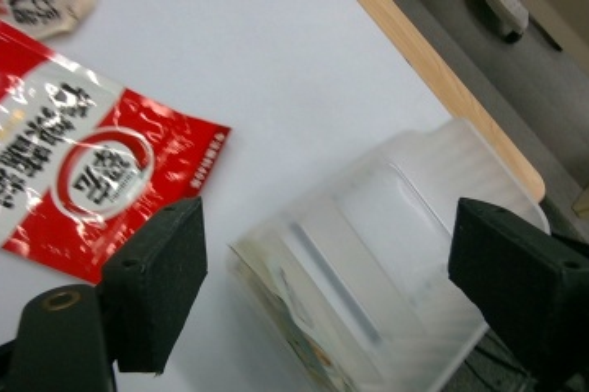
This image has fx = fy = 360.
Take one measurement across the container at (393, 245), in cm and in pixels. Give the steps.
Real size ≈ 17.9 cm
Edge pixels: (335, 176), (474, 341)
Size in the image = sqrt((474 - 335)^2 + (341 - 176)^2) = 216 px
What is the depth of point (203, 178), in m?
0.287
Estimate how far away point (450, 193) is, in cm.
34.7
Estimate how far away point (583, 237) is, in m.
1.330
